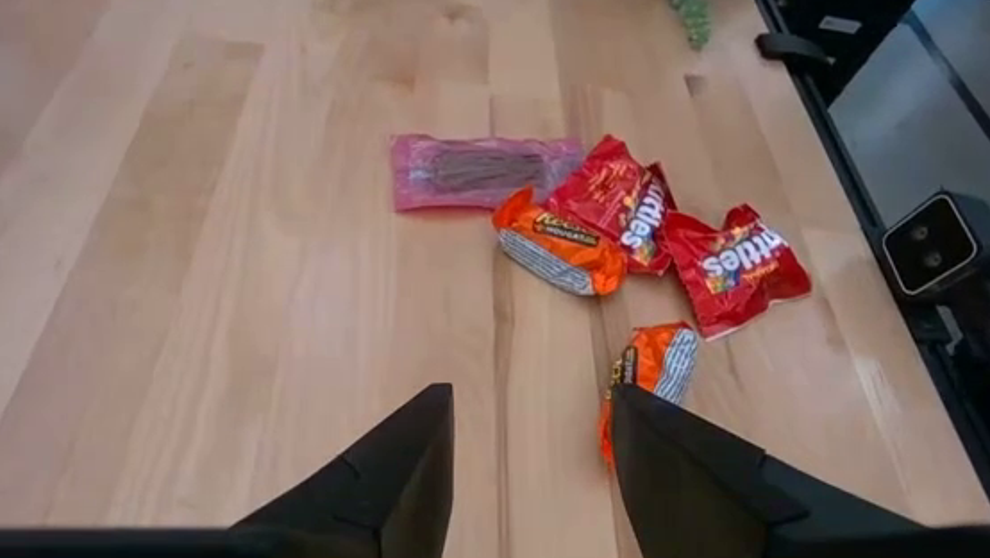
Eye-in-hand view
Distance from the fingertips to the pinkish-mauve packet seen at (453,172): 9in.
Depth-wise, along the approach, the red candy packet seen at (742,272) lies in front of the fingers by 7in.
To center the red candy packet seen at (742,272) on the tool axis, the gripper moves 5in right and 1in down.
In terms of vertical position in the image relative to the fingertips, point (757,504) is further down.
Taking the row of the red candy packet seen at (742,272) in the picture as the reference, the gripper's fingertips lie below it.
